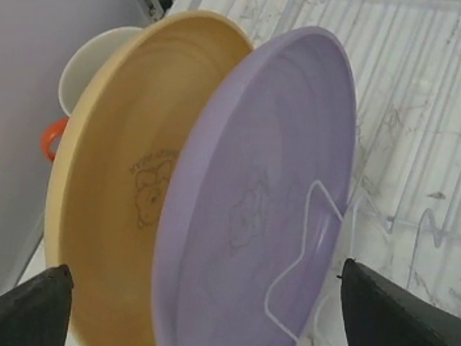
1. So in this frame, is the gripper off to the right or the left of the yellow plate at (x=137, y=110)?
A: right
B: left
A
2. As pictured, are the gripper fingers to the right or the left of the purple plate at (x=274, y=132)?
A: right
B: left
B
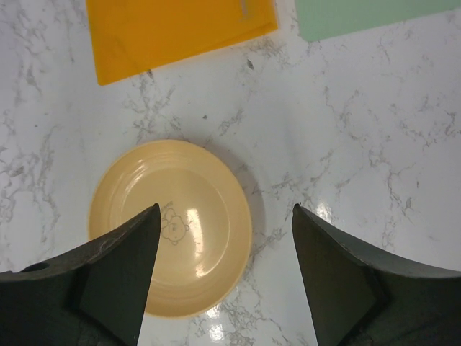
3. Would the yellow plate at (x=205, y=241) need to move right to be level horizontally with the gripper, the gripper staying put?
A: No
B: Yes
B
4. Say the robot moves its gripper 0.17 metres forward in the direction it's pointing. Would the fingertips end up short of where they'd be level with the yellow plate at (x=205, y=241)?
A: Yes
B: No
B
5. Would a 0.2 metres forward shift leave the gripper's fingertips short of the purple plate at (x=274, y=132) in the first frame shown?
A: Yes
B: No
B
